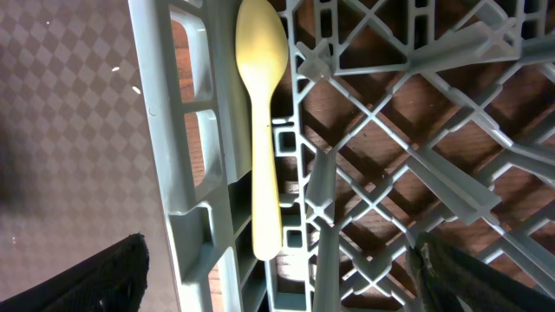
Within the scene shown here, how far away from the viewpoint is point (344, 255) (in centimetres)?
20.3

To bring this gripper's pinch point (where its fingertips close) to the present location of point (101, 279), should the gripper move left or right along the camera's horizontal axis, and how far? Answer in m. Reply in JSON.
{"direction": "left", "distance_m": 0.041}

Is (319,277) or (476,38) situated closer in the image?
(476,38)

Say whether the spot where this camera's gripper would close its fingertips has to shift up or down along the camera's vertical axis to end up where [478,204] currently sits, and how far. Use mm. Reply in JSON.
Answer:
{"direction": "up", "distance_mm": 19}

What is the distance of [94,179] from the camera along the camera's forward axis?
0.23 m

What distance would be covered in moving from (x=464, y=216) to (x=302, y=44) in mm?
123

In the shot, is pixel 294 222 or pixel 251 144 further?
pixel 294 222

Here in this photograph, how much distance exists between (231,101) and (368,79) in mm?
88

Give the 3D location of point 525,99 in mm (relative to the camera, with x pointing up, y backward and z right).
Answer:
(32, -160, 144)

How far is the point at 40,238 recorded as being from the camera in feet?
0.86

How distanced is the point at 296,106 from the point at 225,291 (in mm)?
112

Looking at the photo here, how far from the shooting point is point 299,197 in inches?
7.20

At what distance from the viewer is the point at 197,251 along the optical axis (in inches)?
4.91

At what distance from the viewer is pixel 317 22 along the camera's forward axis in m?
0.16

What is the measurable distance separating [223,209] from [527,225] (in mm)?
172

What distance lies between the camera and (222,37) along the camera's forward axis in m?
0.14

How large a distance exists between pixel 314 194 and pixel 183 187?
0.05 m

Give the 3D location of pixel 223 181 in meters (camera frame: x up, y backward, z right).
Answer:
(-0.013, -0.139, -0.025)

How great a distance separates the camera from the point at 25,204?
0.26 m

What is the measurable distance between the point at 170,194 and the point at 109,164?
0.507 ft

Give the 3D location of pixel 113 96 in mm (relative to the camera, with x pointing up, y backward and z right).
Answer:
(44, -212, -123)

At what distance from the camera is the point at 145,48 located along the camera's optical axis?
0.309 feet

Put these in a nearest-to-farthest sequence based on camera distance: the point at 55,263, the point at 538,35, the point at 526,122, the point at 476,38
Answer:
the point at 476,38 → the point at 538,35 → the point at 526,122 → the point at 55,263

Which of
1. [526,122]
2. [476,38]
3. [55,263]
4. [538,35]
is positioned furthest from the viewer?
[55,263]

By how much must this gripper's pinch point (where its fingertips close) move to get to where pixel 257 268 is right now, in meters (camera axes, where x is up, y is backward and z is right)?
(-0.045, -0.104, -0.012)

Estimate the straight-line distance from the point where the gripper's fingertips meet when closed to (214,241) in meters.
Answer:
0.05

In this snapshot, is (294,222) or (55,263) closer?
(294,222)
